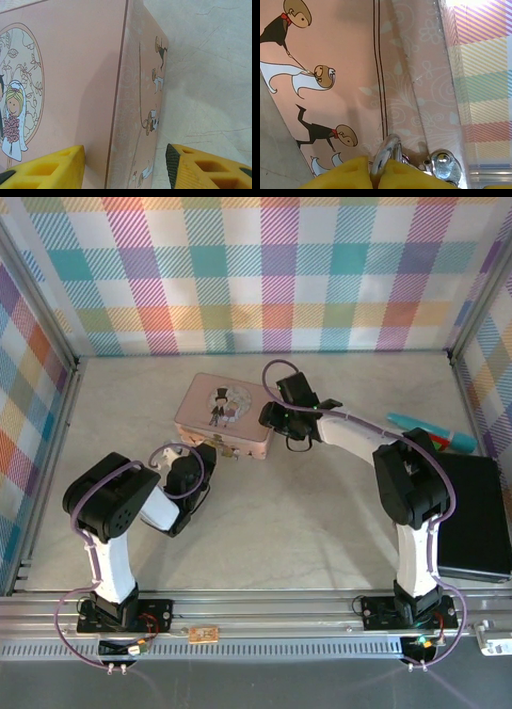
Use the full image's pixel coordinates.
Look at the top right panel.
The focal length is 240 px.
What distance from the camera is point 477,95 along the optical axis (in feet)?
1.926

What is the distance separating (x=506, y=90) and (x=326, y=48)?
0.557 meters

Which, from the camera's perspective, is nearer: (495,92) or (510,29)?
(510,29)

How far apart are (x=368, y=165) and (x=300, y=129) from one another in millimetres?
51

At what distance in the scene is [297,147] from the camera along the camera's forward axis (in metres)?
0.130

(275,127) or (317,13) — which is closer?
(317,13)

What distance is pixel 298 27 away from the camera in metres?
0.093

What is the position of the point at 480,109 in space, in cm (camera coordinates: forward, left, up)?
(62.0, -23.5, -3.6)

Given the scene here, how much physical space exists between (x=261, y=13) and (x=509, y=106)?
62.1cm

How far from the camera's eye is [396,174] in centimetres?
7.9

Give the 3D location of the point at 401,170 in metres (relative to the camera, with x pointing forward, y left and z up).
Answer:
(0.082, -0.005, -0.025)

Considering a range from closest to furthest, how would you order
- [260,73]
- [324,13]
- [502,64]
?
[324,13] → [260,73] → [502,64]

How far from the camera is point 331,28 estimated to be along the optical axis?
90 mm

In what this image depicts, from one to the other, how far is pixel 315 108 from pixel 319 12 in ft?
0.146

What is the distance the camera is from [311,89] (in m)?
0.106

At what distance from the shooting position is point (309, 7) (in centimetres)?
8.7

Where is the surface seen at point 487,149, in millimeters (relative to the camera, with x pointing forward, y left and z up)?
(742, -301, -162)

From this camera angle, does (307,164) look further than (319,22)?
Yes

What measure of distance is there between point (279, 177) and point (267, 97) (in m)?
0.040

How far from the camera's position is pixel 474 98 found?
595mm

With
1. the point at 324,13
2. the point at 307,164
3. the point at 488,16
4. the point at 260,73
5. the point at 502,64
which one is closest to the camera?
the point at 324,13

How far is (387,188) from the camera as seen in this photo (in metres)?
0.070

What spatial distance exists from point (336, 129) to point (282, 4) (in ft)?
0.192
